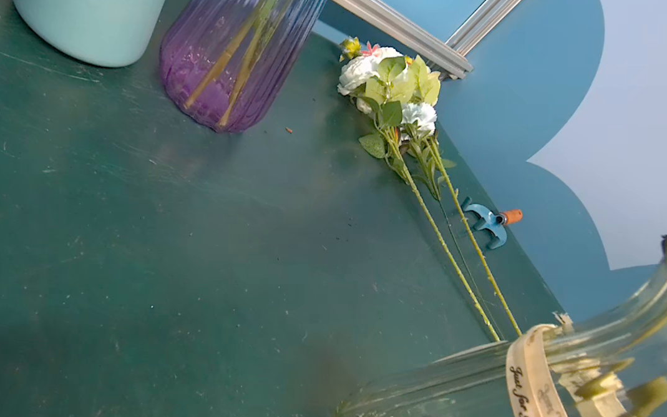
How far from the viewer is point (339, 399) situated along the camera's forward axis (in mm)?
282

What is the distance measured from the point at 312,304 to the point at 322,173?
0.144m

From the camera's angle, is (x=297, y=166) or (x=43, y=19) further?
(x=297, y=166)

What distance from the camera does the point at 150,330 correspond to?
214 millimetres

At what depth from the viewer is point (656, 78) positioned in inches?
25.72

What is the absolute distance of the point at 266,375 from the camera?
0.823ft

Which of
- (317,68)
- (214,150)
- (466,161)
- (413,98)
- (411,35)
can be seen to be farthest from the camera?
(466,161)

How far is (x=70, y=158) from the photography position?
0.753ft

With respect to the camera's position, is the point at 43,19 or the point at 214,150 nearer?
the point at 43,19

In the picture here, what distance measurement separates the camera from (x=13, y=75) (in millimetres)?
230

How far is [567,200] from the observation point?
72.1 cm

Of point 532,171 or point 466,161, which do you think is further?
point 466,161

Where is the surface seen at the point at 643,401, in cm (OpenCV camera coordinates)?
(11.1, 6.5, 17.2)

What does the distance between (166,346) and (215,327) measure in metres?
0.033

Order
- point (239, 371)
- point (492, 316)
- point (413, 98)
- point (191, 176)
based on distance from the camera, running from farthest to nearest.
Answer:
point (413, 98) → point (492, 316) → point (191, 176) → point (239, 371)

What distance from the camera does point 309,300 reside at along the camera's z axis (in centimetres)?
30.9

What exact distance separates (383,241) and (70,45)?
31.1cm

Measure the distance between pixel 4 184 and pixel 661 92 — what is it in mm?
789

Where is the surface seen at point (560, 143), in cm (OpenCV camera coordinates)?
(36.2, -10.1, 72.7)

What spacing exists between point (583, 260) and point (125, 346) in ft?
2.300

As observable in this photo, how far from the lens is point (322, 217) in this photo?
37.7 centimetres

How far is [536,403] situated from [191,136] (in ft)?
0.858

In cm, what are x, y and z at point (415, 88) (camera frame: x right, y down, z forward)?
(10.9, -15.5, 58.9)
